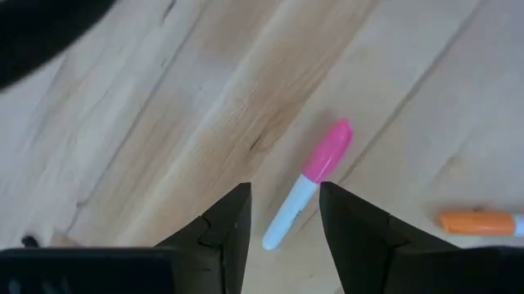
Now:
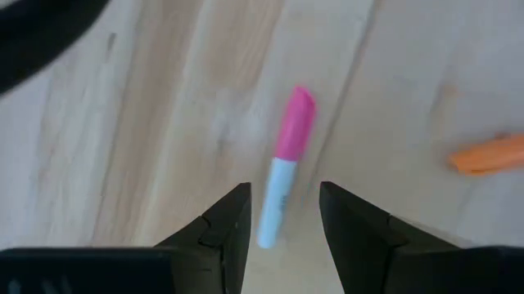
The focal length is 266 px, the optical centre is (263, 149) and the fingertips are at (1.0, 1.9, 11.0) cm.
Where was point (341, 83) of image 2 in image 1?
[378, 128]
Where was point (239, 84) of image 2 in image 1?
[288, 97]
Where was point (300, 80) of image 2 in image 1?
[345, 113]
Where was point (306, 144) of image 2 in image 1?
[331, 173]
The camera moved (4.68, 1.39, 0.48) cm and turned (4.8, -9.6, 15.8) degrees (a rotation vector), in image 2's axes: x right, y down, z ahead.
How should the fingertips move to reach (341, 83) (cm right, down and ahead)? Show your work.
Match in image 1: (378, 128)
Lens distortion: small
Corrected for the turn = (378, 128) rotated by (-4.8, 9.6, -15.8) degrees = (426, 110)
Parallax in x = 426 - 341 = 85 px
Pixels from centre = 426 - 263 = 163 px
Depth = (focal length × move right - pixels from centre × move ahead) / parallax = (266 × 4.68 - 163 × 0.48) / 85 = (1244.88 - 78.24) / 85 = 1166.64 / 85 = 13.7 cm
Right of the camera = (x - centre x) × depth / focal length = (341 - 263) × 13.7 / 266 = 4.0 cm
Down from the camera = (y - centre y) × depth / focal length = (83 - 149) × 13.7 / 266 = -3.4 cm
From the fingertips = (right, down, depth) - fingertips = (4.0, -3.4, 13.7) - (1.0, 1.9, 11.0) = (3.0, -5.3, 2.7) cm
Between the fingers? no
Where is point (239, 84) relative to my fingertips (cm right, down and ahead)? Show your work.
Match in image 1: (288, 97)
Lens distortion: small
Corrected for the turn = (288, 97) rotated by (-4.8, 9.6, -15.8) degrees = (320, 108)
Parallax in x = 320 - 239 = 81 px
Pixels from centre = 320 - 263 = 57 px
Depth = (focal length × move right - pixels from centre × move ahead) / parallax = (266 × 4.68 - 57 × 0.48) / 81 = (1244.88 - 27.36) / 81 = 1217.52 / 81 = 15.0 cm
Right of the camera = (x - centre x) × depth / focal length = (239 - 263) × 15.0 / 266 = -1.4 cm
Down from the camera = (y - centre y) × depth / focal length = (84 - 149) × 15.0 / 266 = -3.7 cm
From the fingertips = (right, down, depth) - fingertips = (-1.4, -3.7, 15.0) - (1.0, 1.9, 11.0) = (-2.4, -5.6, 4.0) cm
Between the fingers? no
